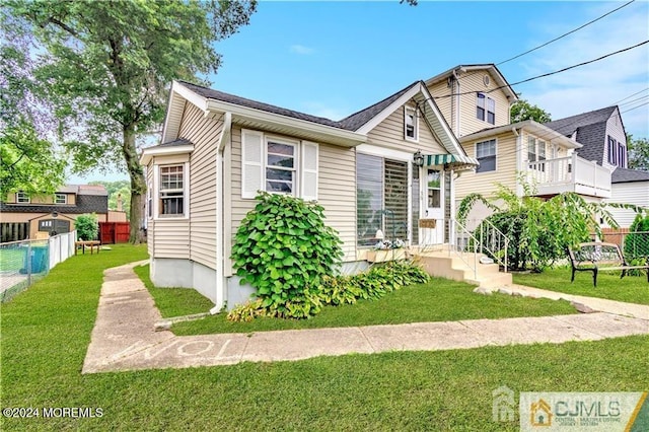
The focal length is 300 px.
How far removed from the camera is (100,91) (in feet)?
52.6

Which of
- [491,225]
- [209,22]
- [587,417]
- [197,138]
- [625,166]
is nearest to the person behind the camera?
[587,417]

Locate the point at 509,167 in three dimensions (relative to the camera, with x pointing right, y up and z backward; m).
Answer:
(8.06, 2.10, -13.00)

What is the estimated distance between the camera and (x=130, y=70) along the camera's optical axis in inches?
650

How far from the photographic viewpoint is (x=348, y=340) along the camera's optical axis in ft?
13.0

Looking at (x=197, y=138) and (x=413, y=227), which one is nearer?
(x=197, y=138)

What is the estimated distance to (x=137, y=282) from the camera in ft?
26.7

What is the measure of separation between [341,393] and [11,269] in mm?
7653

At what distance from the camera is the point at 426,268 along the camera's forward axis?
25.3 ft

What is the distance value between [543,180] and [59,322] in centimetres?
1650

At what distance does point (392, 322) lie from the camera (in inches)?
181

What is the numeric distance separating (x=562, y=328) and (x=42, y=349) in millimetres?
6978

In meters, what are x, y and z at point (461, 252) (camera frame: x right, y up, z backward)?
(3.56, -0.93, -7.74)

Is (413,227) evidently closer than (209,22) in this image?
Yes

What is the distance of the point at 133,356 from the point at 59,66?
61.9 ft

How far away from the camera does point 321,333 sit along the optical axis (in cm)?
424

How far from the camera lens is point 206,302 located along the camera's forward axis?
19.4 feet

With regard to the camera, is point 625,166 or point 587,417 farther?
point 625,166

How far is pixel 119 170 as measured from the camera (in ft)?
68.2

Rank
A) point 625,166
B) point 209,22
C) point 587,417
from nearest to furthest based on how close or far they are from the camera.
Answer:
1. point 587,417
2. point 209,22
3. point 625,166

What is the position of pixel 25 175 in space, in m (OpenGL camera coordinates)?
(-20.29, 2.72, -20.28)

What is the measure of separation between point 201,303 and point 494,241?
778 cm

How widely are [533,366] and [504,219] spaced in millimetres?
6685
